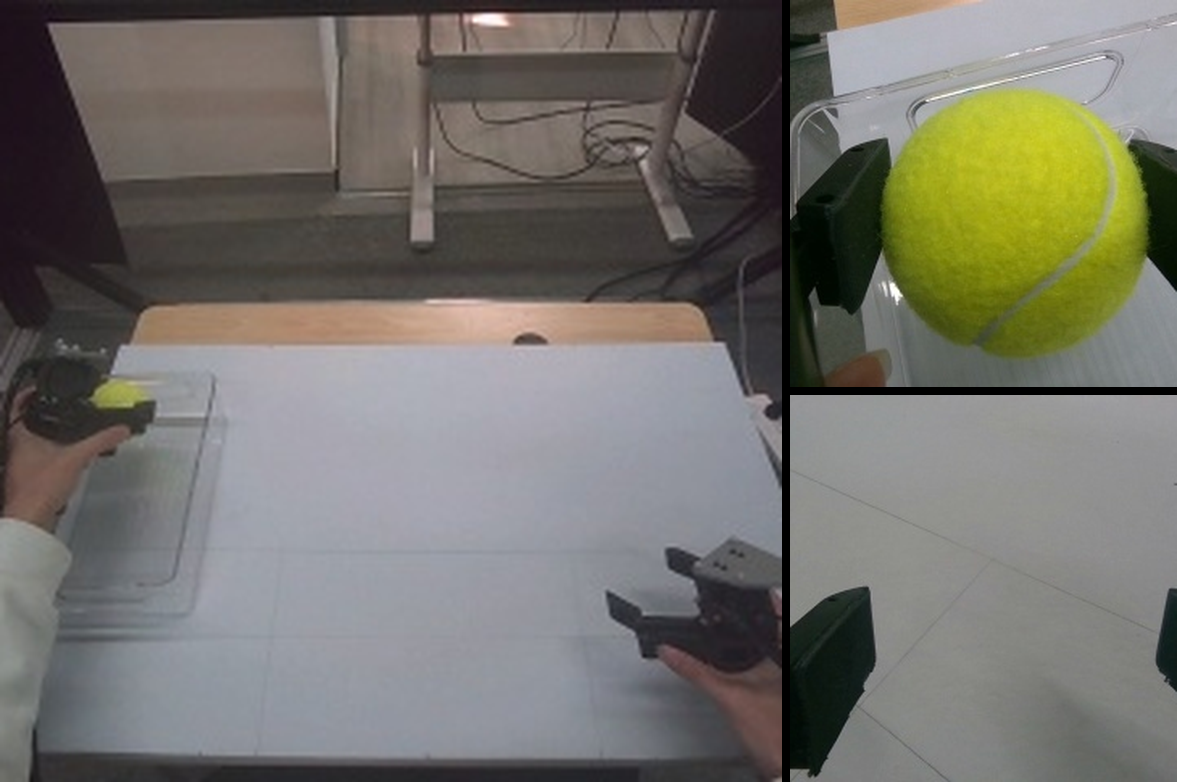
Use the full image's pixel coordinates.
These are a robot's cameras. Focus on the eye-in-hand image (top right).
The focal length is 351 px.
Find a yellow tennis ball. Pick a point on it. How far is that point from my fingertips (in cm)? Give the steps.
Where the fingertips would meet: pixel (1000, 178), depth ≈ 10.8 cm
Yellow tennis ball: pixel (1016, 221), depth ≈ 7.7 cm
Forward = object depth - fingertip depth = 7.7 - 10.8 = -3.1 cm
Right of the fingertips ≈ 0.2 cm
Down from the fingertips ≈ 1.1 cm
Distance = sqrt(forward^2 + right^2 + down^2) = sqrt((-3.1)^2 + 0.2^2 + 1.1^2) = 3.3 cm
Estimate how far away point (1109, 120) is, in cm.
19.6
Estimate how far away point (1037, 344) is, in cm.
8.4
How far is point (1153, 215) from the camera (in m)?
0.09
